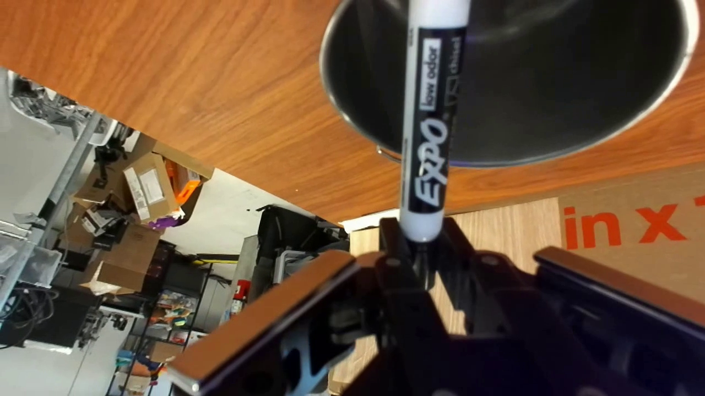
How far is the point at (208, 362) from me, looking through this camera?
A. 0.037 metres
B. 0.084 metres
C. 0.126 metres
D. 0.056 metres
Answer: B.
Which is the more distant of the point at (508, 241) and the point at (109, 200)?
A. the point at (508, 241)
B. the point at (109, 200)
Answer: B.
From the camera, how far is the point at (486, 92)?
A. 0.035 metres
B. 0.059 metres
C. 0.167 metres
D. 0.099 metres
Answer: C.
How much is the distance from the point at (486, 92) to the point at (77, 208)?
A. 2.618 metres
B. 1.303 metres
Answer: A.
